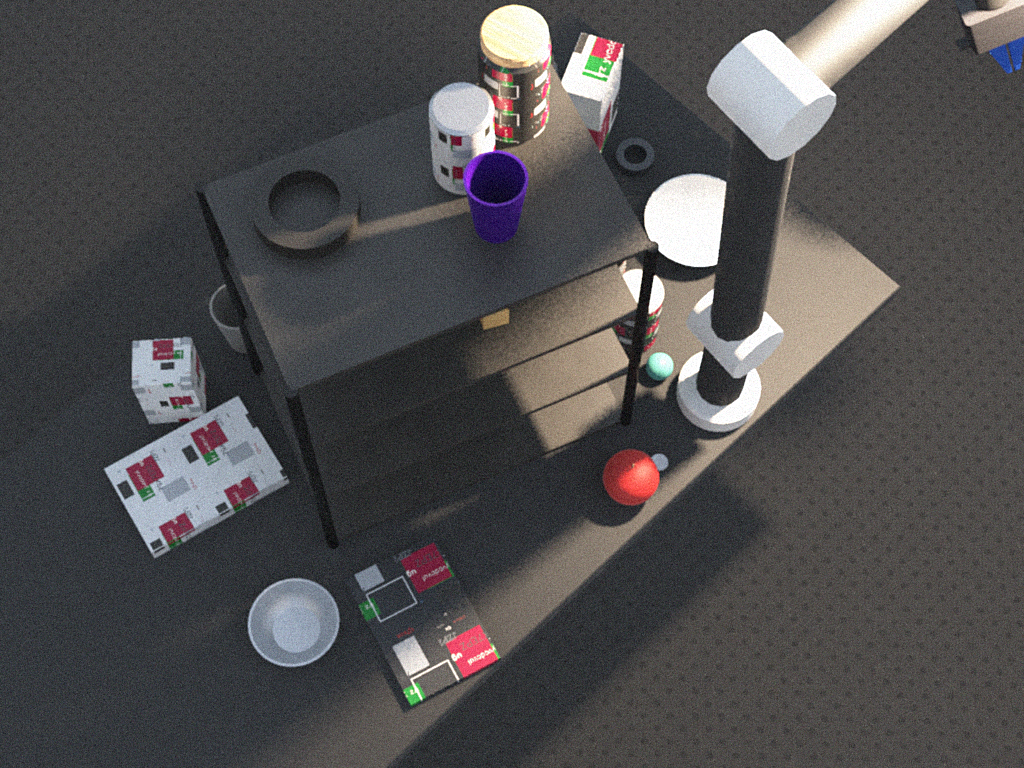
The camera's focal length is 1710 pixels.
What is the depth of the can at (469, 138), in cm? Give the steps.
True size ≈ 6.3 cm
Endpoints: (431, 138), (493, 138)
Size in the image = 493 − 431 = 62 px
Depth = focal length × true size ÷ size in the image = 1710 × 6.3 ÷ 62 = 173.8 cm
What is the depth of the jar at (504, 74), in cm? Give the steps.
True size ≈ 7.3 cm
Endpoints: (478, 74), (549, 74)
Size in the image = 549 − 478 = 71 px
Depth = focal length × true size ÷ size in the image = 1710 × 7.3 ÷ 71 = 175.8 cm
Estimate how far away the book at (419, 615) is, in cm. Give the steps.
True size ≈ 17.8 cm
Endpoints: (389, 557), (455, 682)
Size in the image = √((455 − 389)² + (682 − 557)²) = 141 px
Depth = focal length × true size ÷ size in the image = 1710 × 17.8 ÷ 141 = 215.9 cm
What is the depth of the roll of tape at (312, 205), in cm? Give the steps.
True size ≈ 11.4 cm
Endpoints: (251, 214), (359, 199)
Size in the image = √((359 − 251)² + (214 − 199)²) = 109 px
Depth = focal length × true size ÷ size in the image = 1710 × 11.4 ÷ 109 = 178.8 cm
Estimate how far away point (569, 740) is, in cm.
284.6
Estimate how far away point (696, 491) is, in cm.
303.2
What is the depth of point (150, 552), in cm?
214.4
